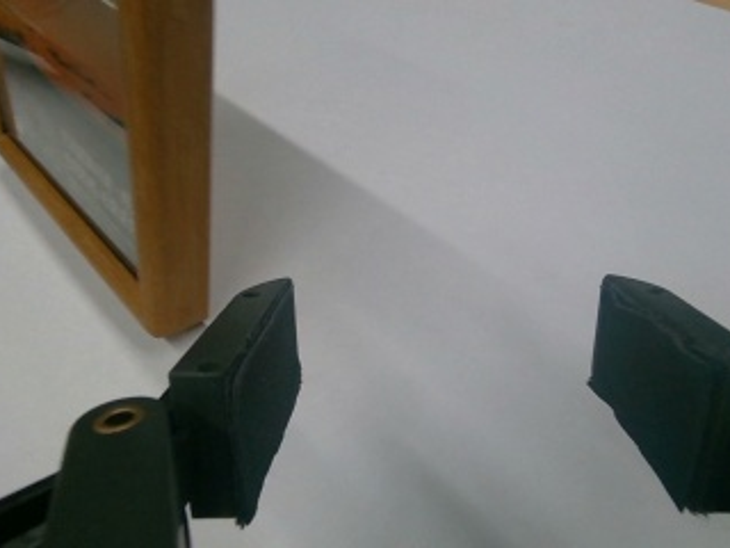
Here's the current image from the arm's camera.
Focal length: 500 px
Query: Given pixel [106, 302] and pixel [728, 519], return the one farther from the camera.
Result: pixel [106, 302]
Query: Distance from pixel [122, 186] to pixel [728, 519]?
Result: approx. 21.1 cm
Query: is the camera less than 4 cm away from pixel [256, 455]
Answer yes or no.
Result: no
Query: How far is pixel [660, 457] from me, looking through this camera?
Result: approx. 7.4 cm
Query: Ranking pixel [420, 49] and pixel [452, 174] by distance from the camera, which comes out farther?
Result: pixel [420, 49]
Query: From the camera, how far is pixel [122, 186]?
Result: approx. 17.2 cm
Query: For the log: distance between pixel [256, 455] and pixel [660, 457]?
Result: approx. 6.2 cm
